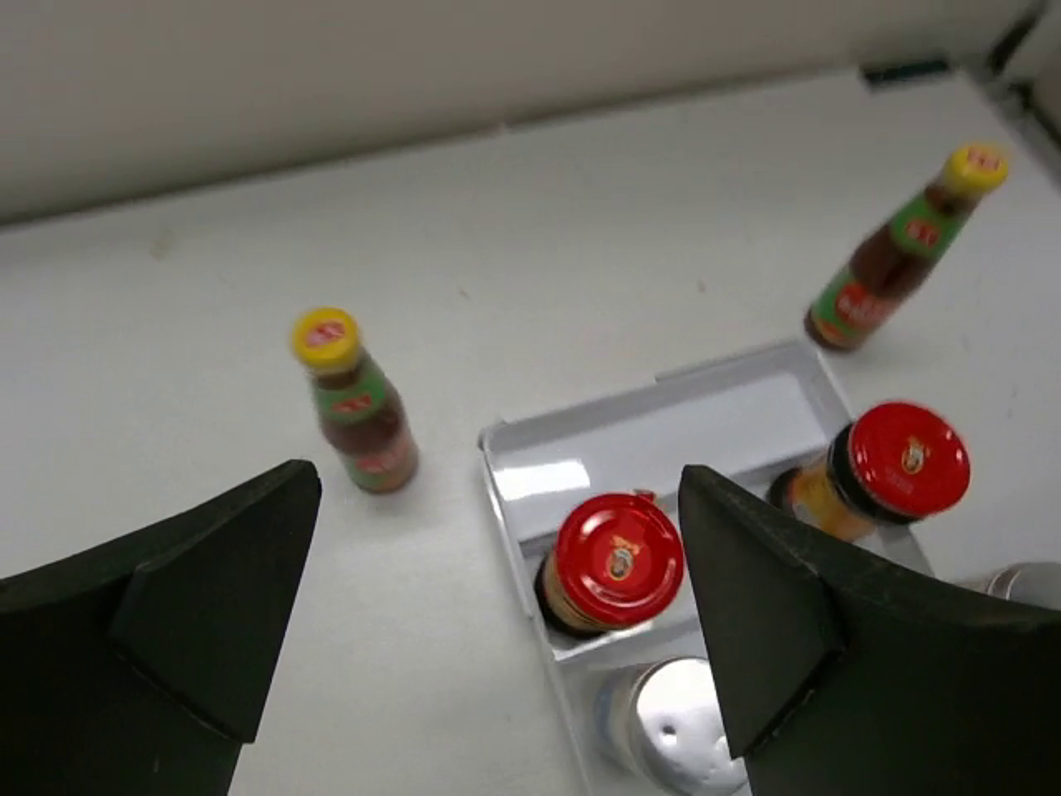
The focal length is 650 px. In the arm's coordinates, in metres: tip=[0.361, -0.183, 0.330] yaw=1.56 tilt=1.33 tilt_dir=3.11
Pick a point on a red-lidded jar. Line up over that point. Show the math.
Red-lidded jar: pixel (614, 571)
Where the gripper would land: (479, 633)
Offset right in the picture ≈ 0.065 m
Offset up in the picture ≈ 0.015 m
Picture right, in the arm's axes = (cos(yaw), sin(yaw)) = (cos(1.56), sin(1.56)) = (0.011, 1.000)
Picture up, in the arm's axes = (-sin(yaw), cos(yaw)) = (-1.000, 0.011)
Move = offset right × picture right + offset up × picture up = 0.065 × (0.011, 1.000) + 0.015 × (-1.000, 0.011) = (-0.014, 0.065) m
New position = tip + move = (0.361, -0.183) + (-0.014, 0.065) = (0.347, -0.118) m
Distance to move = √((-0.014)² + 0.065²) = 0.066 m
Already lined up (within 0.02 m)? 0.066 ≥ 0.02, so no
